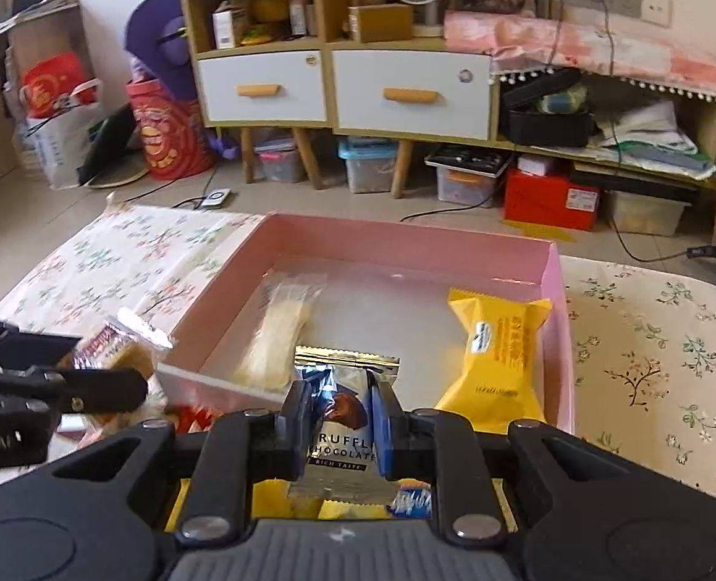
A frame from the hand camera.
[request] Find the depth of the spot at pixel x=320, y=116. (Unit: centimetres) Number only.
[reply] 108.4
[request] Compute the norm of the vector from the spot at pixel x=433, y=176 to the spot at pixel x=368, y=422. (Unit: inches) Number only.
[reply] 44.9
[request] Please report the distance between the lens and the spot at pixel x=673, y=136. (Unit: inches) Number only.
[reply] 32.5
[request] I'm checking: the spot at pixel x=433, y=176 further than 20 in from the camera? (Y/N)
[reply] Y
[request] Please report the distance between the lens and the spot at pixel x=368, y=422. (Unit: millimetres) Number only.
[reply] 125
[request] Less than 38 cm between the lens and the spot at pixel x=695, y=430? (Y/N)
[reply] Y
